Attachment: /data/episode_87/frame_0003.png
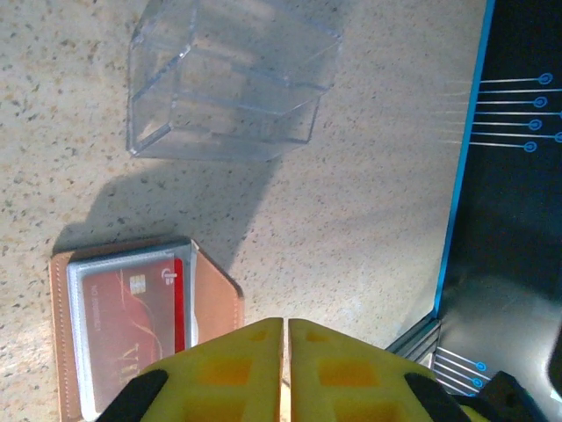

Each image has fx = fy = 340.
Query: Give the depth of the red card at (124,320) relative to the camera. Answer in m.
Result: 0.20
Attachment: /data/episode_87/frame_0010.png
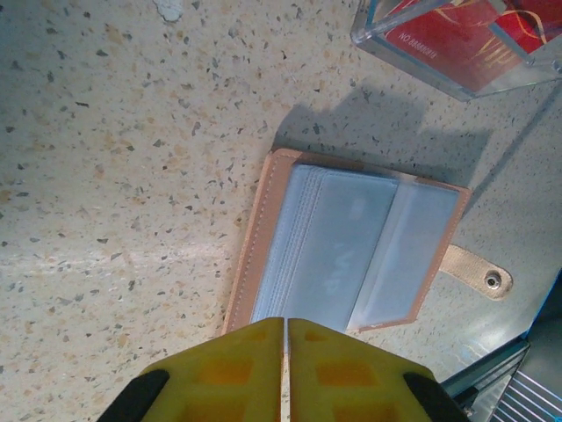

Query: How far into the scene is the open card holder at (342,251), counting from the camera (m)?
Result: 0.17
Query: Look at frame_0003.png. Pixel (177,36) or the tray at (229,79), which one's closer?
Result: pixel (177,36)
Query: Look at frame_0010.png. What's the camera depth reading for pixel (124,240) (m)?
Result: 0.12
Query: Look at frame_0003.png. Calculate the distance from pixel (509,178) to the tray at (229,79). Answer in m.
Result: 0.58
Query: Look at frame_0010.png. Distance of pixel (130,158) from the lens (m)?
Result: 0.11
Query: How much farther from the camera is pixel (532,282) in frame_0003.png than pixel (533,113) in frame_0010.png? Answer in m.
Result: 0.33
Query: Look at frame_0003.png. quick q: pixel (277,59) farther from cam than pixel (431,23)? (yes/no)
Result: No
